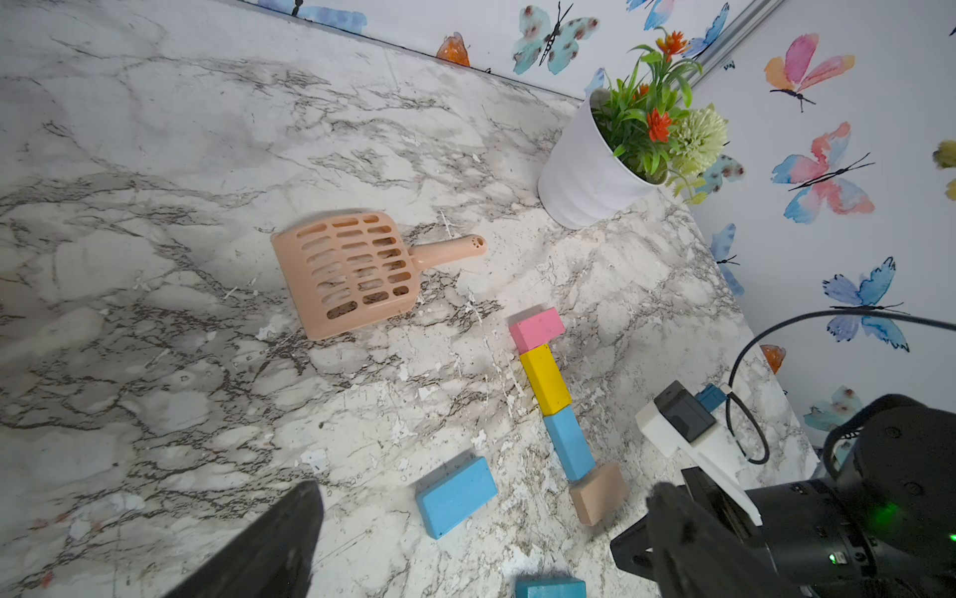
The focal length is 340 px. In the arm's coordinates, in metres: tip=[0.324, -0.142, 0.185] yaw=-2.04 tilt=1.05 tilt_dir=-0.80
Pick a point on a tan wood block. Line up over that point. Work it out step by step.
Tan wood block: at (598, 492)
Spot straight below the gripper: (358, 496)
Gap right in the image ≈ 0.211 m
Gap up in the image ≈ 0.004 m
Image right, in the arm's axes = (cos(yaw), sin(yaw)) = (cos(-2.04), sin(-2.04)) = (-0.452, -0.892)
Image up, in the arm's axes = (-sin(yaw), cos(yaw)) = (0.892, -0.452)
Move = gap right × image right + gap up × image up = 0.211 × (-0.452, -0.892) + 0.004 × (0.892, -0.452) = (-0.092, -0.190) m
New position = tip + move = (0.324, -0.142) + (-0.092, -0.190) = (0.232, -0.332) m
Distance to move = √((-0.092)² + (-0.190)²) = 0.211 m
Lined up to begin with (within 0.02 m)? 0.211 ≥ 0.02, so no
